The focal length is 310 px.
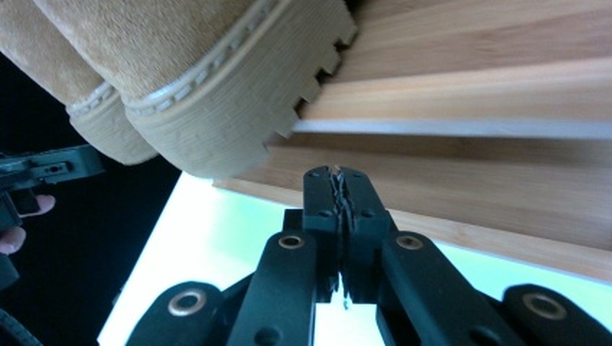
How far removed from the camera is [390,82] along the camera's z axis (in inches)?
4.94

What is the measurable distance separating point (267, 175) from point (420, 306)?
372 millimetres

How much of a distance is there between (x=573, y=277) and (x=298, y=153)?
28.8cm

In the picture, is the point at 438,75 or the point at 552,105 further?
the point at 438,75

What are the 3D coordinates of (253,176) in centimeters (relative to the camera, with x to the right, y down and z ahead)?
(-7.2, 0.5, 43.4)

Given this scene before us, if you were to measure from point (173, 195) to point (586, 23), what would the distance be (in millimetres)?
547

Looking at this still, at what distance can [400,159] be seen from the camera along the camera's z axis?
1.042 ft

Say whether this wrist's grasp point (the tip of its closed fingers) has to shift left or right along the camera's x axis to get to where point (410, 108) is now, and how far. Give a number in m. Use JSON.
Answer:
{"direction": "right", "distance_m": 0.029}

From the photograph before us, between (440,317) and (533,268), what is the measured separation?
228mm

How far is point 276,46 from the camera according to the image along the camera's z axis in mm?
134

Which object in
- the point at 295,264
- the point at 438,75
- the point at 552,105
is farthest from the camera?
the point at 438,75

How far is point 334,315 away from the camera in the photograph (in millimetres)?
292

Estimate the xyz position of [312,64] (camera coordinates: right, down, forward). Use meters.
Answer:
(0.003, -0.051, 0.146)

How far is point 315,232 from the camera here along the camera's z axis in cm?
8.1

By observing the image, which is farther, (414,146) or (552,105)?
(414,146)

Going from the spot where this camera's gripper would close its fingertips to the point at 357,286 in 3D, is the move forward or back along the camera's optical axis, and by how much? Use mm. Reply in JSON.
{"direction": "back", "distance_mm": 28}

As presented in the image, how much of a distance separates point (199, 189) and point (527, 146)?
0.431 m

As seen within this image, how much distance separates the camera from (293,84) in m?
0.145

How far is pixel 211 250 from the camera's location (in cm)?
42.6

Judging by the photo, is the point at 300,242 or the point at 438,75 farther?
the point at 438,75

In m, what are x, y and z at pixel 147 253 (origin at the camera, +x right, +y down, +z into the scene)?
(-0.256, 0.131, 0.508)

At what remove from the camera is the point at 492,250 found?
238 mm

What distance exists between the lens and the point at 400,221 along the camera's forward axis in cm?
28.8

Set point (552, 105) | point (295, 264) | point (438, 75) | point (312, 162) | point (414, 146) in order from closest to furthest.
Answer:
point (295, 264), point (552, 105), point (438, 75), point (414, 146), point (312, 162)

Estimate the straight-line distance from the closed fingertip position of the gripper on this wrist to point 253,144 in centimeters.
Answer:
5.4

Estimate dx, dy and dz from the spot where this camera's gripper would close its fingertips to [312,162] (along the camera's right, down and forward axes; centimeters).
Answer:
(0.0, -1.9, 27.1)

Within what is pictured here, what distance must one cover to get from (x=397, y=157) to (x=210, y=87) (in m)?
0.234
